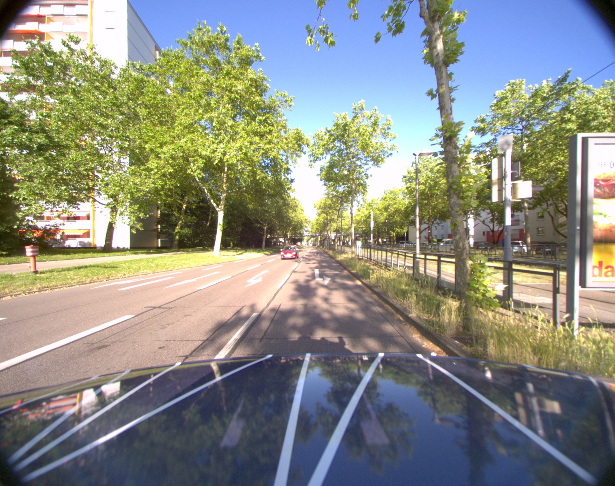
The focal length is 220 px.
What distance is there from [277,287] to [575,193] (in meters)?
7.89

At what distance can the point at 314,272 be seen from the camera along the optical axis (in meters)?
12.3

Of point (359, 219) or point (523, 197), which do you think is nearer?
point (523, 197)

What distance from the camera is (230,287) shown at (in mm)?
8822

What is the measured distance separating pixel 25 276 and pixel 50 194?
636 cm

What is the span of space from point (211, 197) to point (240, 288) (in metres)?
22.0

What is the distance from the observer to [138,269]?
500 inches

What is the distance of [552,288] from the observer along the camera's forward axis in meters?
2.99

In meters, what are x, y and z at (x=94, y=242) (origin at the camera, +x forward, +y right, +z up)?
(33.67, -33.41, 0.39)

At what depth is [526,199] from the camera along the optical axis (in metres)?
4.80

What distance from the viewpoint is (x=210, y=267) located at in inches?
657

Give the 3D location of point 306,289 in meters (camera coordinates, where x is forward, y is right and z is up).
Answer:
(7.90, -0.08, -1.61)

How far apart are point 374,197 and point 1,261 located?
54448 millimetres

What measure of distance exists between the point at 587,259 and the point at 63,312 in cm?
1074

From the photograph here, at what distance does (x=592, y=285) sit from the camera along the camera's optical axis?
2612 millimetres

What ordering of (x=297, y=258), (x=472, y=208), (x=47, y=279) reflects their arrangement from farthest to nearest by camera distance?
(x=297, y=258)
(x=47, y=279)
(x=472, y=208)

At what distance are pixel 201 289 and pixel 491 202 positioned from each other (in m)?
9.84

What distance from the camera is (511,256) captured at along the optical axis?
16.1 ft

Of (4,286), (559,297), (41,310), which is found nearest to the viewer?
(559,297)

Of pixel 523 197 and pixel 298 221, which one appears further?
pixel 298 221

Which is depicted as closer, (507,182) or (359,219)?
(507,182)

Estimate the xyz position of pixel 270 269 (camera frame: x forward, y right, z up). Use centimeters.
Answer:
(1448, -259, -162)

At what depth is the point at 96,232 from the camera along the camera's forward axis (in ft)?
111
